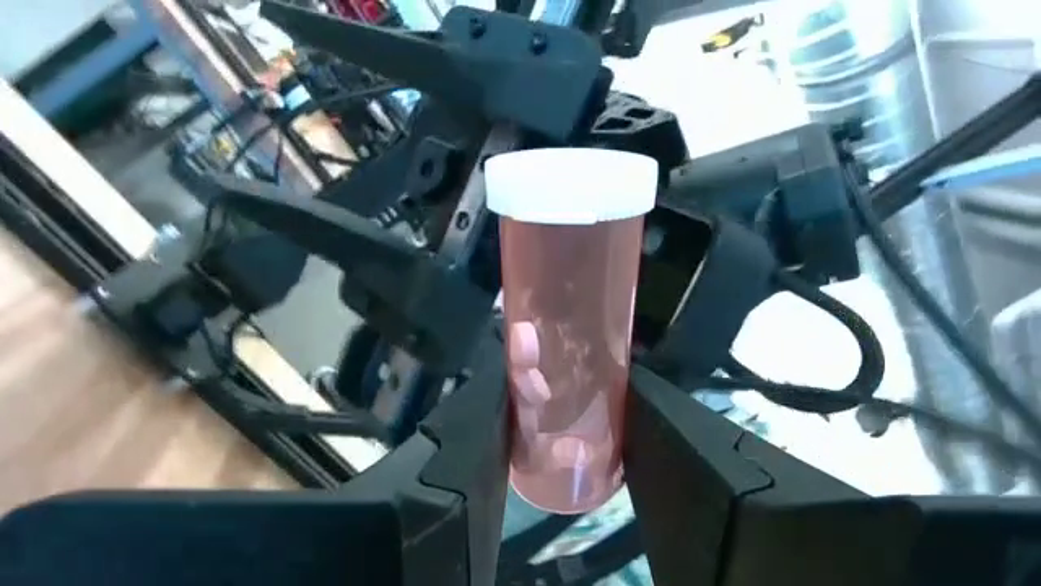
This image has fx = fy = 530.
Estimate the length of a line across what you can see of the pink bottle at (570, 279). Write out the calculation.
Real size ≈ 6.4 cm
Edges: (570, 148), (570, 513)
Size in pixels = 513 - 148 = 365 px
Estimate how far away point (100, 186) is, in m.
0.608
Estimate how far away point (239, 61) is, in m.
1.535
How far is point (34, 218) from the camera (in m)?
0.472
